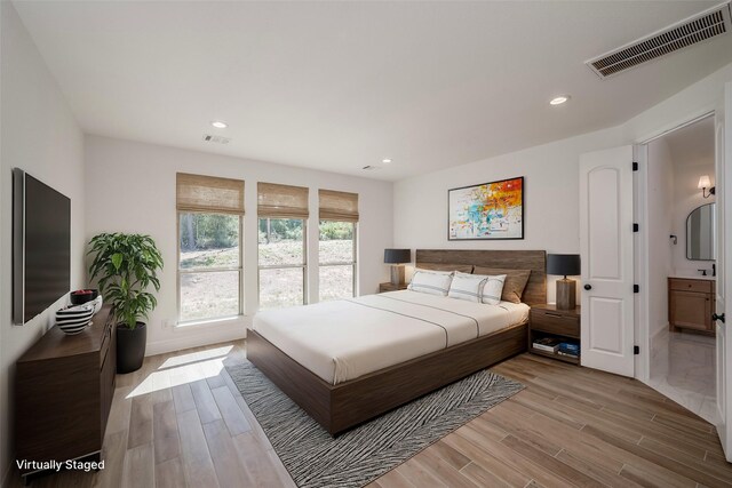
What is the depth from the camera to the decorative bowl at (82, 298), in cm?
252.0
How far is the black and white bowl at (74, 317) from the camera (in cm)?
212.5
